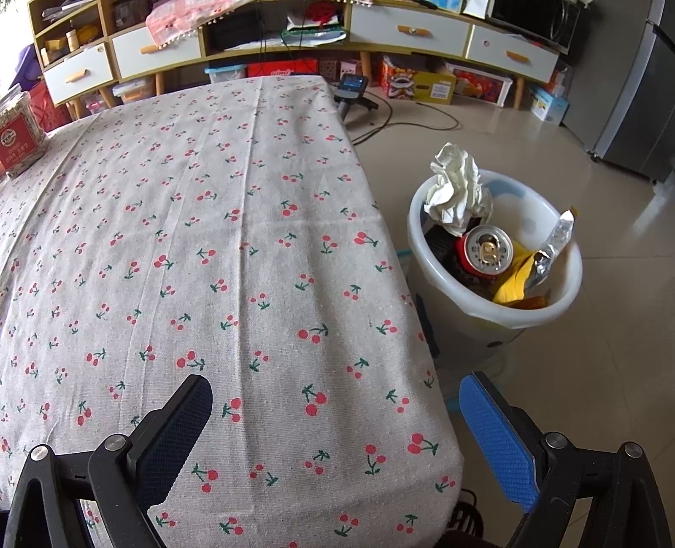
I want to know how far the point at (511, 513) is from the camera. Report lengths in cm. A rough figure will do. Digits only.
32
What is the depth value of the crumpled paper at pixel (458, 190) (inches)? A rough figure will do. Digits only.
10
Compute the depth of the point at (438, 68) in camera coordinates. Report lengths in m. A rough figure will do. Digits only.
1.01
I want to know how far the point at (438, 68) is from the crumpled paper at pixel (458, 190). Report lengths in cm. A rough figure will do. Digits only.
118
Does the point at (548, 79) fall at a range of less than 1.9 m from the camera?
Yep.
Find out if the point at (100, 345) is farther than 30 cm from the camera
Nope.
